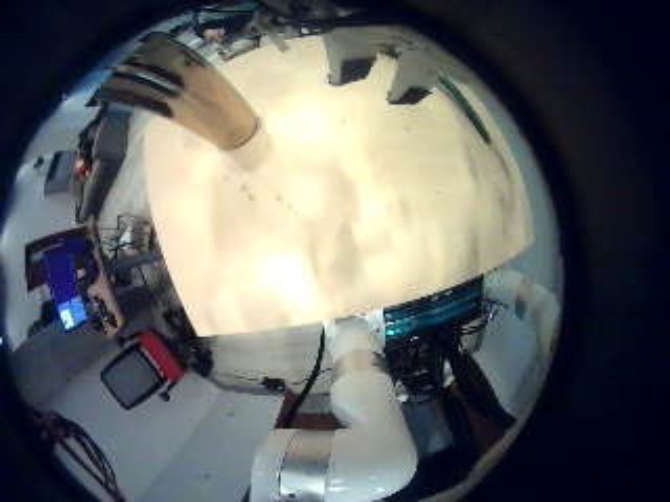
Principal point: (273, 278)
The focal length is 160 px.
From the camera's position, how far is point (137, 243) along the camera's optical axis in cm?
121.5

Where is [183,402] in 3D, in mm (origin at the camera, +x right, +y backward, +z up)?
(-1021, -1254, -1370)

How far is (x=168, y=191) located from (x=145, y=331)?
1170 millimetres

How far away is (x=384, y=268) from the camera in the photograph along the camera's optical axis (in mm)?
241

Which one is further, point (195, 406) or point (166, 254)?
point (195, 406)

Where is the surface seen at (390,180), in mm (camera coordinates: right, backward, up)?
(192, -197, 164)

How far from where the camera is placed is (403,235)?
0.216 metres

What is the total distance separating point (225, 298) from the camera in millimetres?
353

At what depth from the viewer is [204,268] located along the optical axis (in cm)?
34.8

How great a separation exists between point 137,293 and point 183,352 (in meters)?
1.129

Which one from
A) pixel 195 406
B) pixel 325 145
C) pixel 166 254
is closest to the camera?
pixel 325 145

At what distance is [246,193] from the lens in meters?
0.273

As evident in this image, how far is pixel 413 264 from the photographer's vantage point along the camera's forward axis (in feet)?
0.725

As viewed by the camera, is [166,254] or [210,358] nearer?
[166,254]

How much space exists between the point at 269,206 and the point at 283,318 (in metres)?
0.227

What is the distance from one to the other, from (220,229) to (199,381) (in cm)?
206.0

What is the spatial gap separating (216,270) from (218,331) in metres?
0.170

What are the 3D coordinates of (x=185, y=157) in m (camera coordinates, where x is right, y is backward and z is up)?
(-0.221, -0.284, 0.294)

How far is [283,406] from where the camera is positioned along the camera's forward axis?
1.182m

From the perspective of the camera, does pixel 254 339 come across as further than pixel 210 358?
No

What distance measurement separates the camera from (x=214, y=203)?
29.7cm

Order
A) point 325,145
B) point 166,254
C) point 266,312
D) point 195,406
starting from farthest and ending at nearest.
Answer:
point 195,406 > point 166,254 > point 266,312 > point 325,145

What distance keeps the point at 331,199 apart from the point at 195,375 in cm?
226.2
